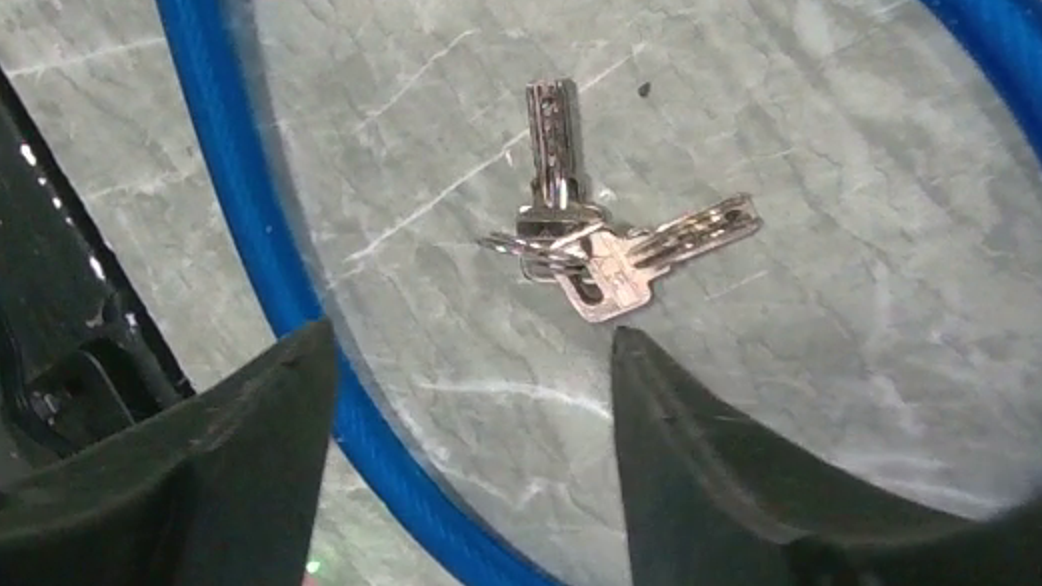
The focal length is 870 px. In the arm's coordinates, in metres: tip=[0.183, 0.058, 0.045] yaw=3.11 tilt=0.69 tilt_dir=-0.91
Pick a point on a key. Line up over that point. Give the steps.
Key: at (559, 213)
Where the gripper would land: (553, 277)
Offset right in the image ~ 0.002 m
Offset up in the image ~ 0.014 m
Image right, in the arm's axes = (cos(yaw), sin(yaw)) = (cos(3.11), sin(3.11)) = (-1.000, 0.032)
Image up, in the arm's axes = (-sin(yaw), cos(yaw)) = (-0.032, -1.000)
Move = offset right * image right + offset up * image up = 0.002 * (-1.000, 0.032) + 0.014 * (-0.032, -1.000) = (-0.002, -0.014) m
New position = tip + move = (0.183, 0.058) + (-0.002, -0.014) = (0.181, 0.044) m
Length of the move = sqrt((-0.002)**2 + (-0.014)**2) = 0.014 m
Lined up before moving (within 0.02 m)? 0.014 < 0.02, so yes
